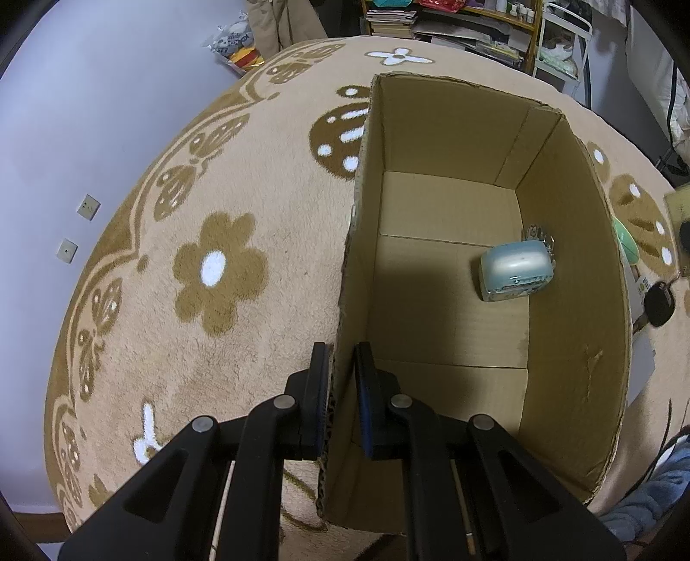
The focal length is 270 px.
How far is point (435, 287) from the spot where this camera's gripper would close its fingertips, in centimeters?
10.1

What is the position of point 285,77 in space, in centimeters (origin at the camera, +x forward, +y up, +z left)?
(34.6, 34.5, 9.4)

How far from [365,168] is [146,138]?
117.3cm

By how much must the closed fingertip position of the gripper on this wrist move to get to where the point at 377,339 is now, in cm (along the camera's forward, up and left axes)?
(6.1, -0.7, -2.6)

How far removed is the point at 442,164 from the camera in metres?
0.206

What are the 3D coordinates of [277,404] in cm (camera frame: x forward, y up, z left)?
(7.5, -3.8, 2.0)

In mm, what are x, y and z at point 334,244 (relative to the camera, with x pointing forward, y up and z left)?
(217, 31, 6)

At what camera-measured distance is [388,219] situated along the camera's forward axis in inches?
8.52

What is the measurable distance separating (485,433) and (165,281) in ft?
0.971

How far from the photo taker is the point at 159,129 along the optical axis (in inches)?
30.92

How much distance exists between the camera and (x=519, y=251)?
0.465 ft

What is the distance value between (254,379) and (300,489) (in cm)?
9.9

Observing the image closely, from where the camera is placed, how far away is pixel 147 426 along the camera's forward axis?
0.192 metres

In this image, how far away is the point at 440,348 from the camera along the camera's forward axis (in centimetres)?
18.3

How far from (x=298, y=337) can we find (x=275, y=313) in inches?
1.08

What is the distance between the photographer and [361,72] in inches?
11.82

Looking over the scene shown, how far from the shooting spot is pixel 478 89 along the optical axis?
12.4 centimetres

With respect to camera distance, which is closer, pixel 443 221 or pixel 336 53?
pixel 443 221

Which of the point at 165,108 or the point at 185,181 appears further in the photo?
the point at 165,108

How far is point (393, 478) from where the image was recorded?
0.156m

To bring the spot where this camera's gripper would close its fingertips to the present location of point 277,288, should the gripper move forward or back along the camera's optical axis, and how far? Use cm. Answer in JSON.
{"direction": "forward", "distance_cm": 8.4}

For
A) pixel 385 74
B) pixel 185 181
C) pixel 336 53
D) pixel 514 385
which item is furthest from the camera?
pixel 336 53

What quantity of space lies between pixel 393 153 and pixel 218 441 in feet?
0.746

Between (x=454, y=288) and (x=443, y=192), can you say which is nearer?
(x=454, y=288)

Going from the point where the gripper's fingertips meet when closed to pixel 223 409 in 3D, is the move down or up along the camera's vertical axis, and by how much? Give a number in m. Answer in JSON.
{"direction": "down", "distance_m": 0.072}

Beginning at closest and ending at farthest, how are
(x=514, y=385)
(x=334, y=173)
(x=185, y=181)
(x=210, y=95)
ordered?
(x=514, y=385), (x=334, y=173), (x=185, y=181), (x=210, y=95)
